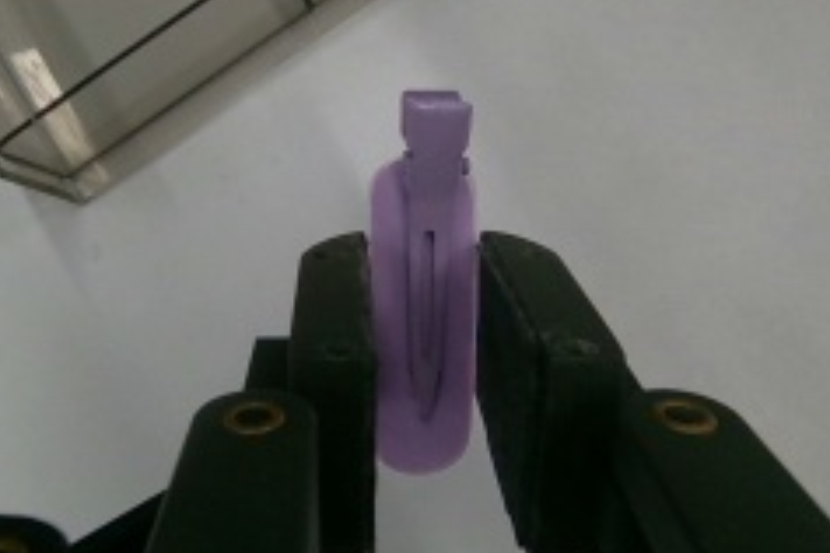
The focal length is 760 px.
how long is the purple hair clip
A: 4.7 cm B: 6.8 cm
A

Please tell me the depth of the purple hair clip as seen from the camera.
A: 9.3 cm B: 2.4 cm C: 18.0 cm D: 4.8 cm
A

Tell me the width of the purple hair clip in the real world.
1.3 cm

